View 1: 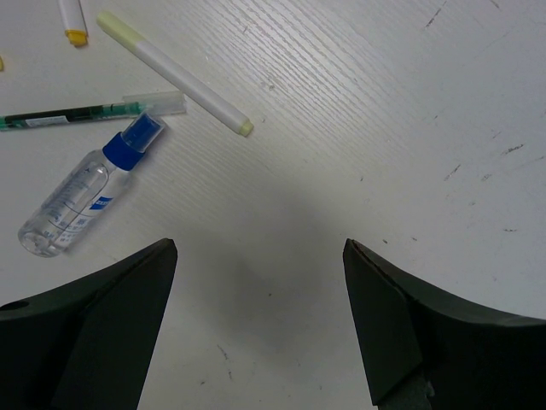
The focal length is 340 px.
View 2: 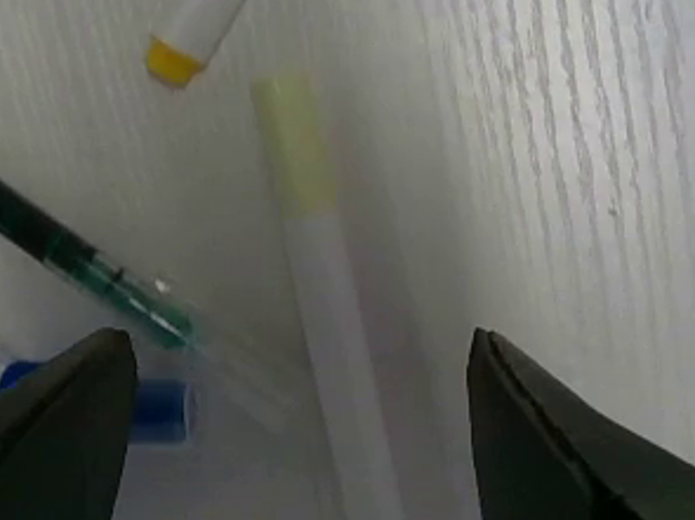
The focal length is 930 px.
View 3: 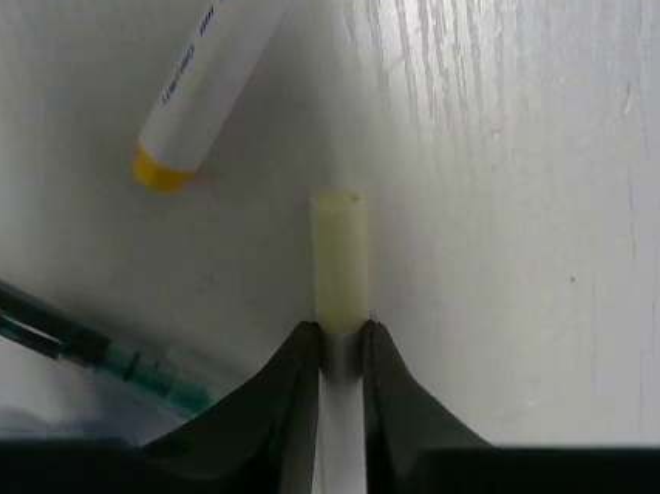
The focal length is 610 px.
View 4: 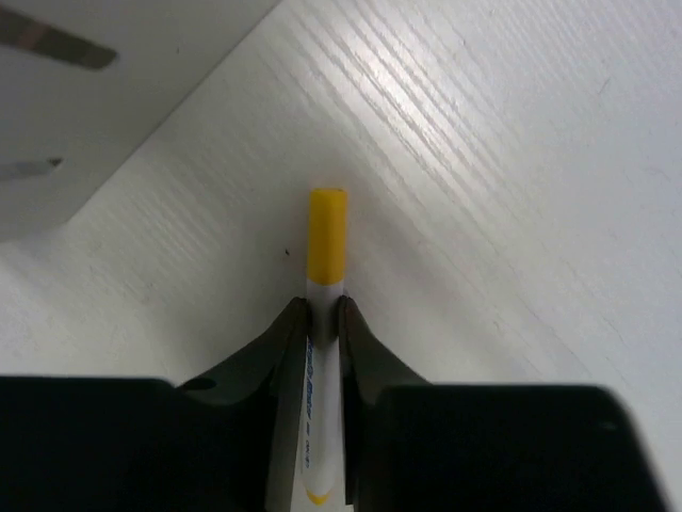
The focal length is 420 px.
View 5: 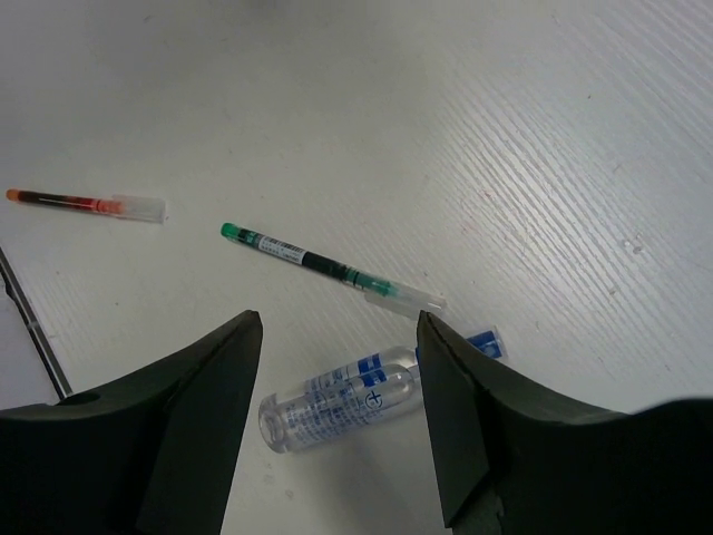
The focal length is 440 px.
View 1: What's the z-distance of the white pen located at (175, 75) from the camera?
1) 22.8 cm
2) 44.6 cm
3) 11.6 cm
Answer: 1)
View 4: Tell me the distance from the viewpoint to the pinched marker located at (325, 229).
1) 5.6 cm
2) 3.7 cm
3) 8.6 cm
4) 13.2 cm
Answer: 4)
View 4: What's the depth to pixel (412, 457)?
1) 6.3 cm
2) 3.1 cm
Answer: 2)
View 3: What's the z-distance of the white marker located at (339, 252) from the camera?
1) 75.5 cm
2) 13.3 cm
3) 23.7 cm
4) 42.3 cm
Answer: 2)
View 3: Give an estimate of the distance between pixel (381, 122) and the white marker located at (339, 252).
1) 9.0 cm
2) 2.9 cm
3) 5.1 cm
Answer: 2)
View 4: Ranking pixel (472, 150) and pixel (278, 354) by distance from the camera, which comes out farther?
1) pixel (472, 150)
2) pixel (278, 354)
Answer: 1)
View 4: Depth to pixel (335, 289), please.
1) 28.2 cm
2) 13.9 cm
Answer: 2)
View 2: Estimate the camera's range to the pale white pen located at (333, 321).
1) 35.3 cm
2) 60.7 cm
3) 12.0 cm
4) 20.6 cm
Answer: 4)
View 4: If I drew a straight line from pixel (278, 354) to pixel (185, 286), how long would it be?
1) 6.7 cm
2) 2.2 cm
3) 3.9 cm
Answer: 1)
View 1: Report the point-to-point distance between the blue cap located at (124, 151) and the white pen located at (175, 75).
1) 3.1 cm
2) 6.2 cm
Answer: 2)
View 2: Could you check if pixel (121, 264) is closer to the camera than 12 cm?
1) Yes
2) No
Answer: 2)
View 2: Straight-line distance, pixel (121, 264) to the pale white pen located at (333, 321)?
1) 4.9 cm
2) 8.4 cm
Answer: 1)
